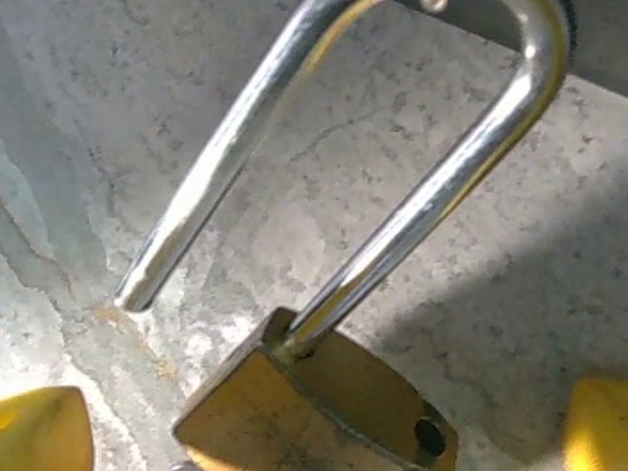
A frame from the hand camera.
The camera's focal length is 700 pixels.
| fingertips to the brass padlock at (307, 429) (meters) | 0.011 |
